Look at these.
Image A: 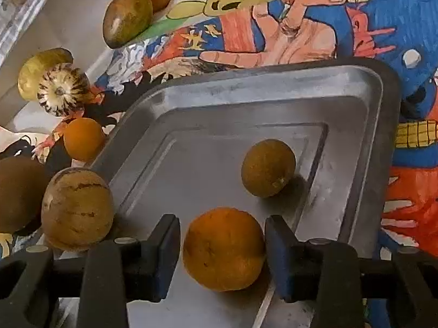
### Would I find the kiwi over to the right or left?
left

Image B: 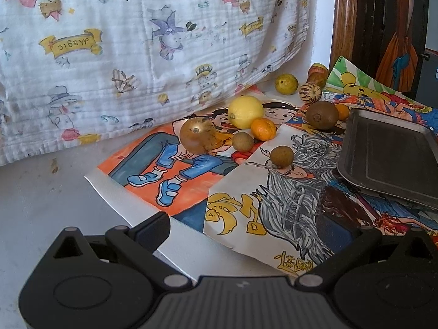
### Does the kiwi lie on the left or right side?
right

